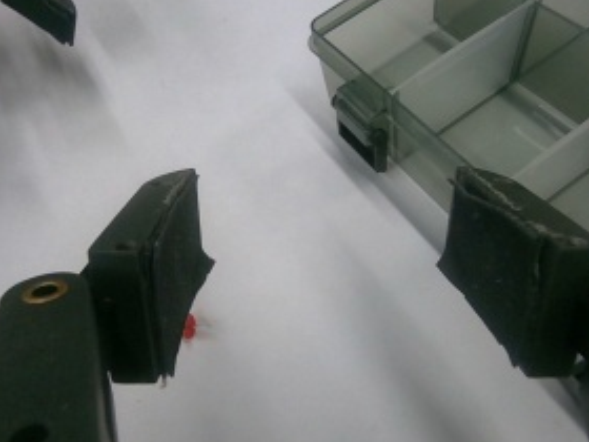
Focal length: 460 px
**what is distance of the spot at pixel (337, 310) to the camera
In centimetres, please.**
It's roughly 16.6 centimeters from the lens.

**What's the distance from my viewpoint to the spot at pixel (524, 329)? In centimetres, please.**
I'd estimate 7.8 centimeters.

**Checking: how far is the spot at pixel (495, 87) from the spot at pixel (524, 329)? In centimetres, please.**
Looks like 13.8 centimeters.

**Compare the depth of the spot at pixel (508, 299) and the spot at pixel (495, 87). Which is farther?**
My answer is the spot at pixel (495, 87).

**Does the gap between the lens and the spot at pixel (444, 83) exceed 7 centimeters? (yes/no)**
Yes

